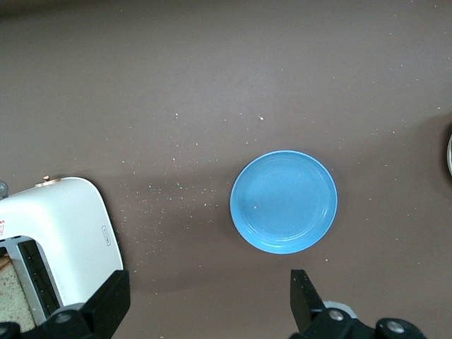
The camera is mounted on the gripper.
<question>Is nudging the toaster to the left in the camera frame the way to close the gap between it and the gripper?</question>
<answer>no</answer>
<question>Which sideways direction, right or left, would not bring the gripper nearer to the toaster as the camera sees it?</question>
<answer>right</answer>
